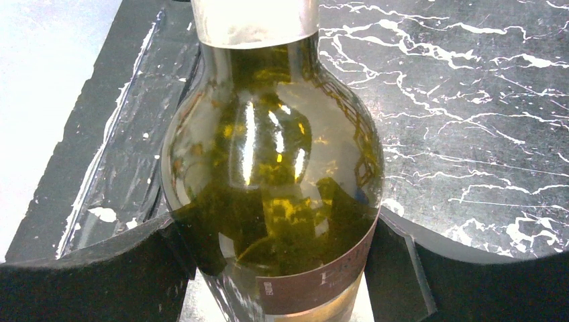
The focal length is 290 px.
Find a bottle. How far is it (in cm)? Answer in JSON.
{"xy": [271, 166], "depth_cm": 6.9}
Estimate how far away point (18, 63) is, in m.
0.356
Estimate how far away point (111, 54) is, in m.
0.351
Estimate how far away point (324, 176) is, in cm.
7.1
